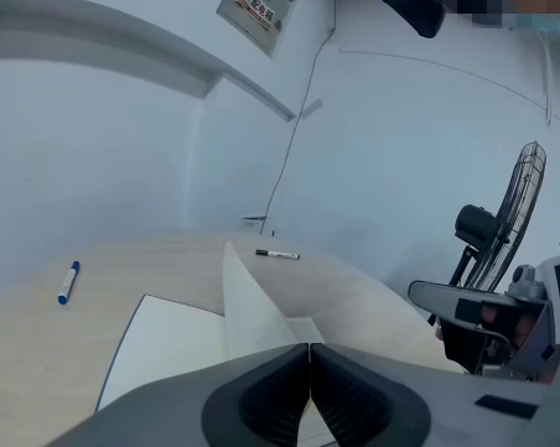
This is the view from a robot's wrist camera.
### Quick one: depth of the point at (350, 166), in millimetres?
1290 mm or so.

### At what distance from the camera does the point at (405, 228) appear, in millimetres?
Close to 1123 mm.

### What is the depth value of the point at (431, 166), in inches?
Its depth is about 39.4 in.

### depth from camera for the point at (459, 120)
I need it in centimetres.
86.0 cm from the camera.

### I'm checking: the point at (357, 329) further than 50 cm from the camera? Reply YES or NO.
NO.

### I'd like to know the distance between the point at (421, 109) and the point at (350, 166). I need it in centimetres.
I get 66.4 cm.

